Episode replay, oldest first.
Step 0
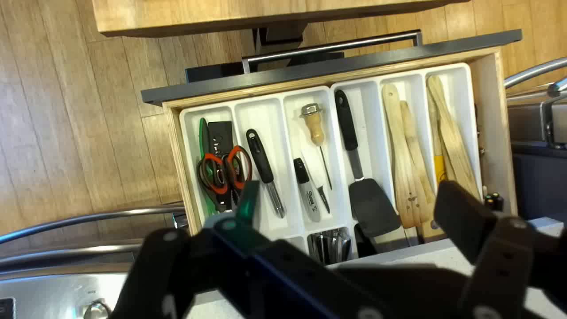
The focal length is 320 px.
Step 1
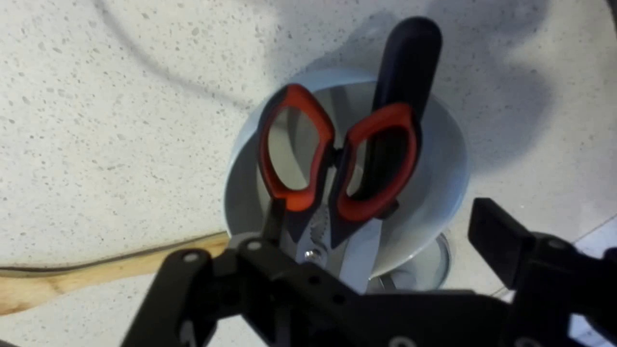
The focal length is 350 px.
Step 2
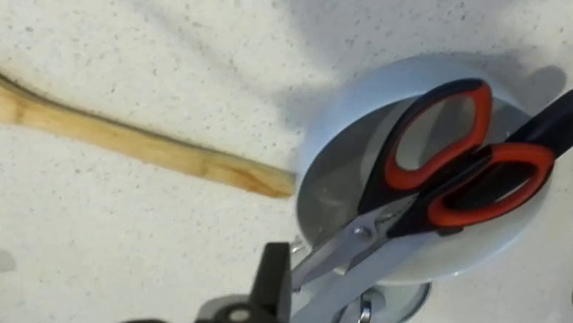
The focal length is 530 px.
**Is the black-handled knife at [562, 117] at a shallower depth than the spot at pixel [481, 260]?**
Yes

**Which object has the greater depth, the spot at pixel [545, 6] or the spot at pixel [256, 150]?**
The spot at pixel [256, 150]

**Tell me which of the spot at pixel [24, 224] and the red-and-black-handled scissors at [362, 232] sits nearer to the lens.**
The red-and-black-handled scissors at [362, 232]

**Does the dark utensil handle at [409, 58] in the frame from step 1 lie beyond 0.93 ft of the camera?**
No

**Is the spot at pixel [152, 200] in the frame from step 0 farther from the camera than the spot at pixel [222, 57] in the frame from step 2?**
Yes

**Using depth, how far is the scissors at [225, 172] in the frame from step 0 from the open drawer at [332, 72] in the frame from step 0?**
0.9 ft

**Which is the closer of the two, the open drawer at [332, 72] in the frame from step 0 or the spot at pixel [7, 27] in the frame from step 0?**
The open drawer at [332, 72] in the frame from step 0

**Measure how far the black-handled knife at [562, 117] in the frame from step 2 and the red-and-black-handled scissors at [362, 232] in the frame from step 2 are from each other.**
0.5 ft

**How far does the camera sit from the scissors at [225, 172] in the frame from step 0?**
2.0 ft

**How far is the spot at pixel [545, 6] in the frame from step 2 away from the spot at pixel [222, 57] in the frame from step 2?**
0.7 ft

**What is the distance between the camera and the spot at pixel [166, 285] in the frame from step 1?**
0.3 ft

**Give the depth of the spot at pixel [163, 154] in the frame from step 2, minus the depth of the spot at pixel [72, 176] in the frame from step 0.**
-3.1 ft

